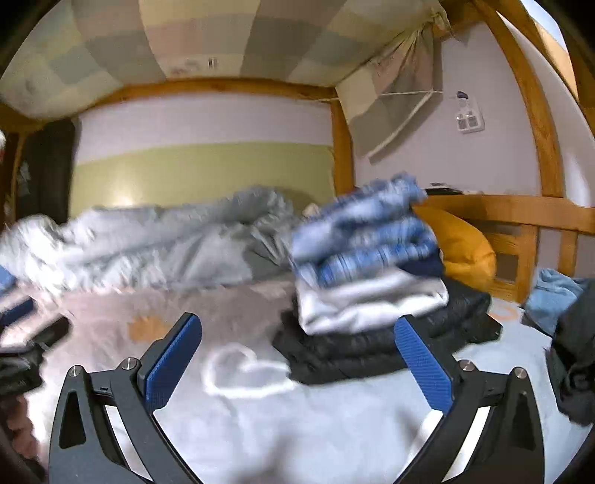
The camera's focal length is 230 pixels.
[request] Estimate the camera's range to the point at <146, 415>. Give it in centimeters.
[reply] 4.2
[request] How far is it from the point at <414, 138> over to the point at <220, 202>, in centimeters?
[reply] 80.1
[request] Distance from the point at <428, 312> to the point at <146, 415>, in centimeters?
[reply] 30.7
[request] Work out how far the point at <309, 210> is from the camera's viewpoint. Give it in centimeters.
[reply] 85.8
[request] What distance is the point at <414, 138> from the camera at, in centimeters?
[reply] 74.8
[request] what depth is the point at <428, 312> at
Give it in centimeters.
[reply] 25.6
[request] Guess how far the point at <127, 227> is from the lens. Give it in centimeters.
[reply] 60.3
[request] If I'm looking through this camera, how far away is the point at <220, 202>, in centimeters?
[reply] 79.5
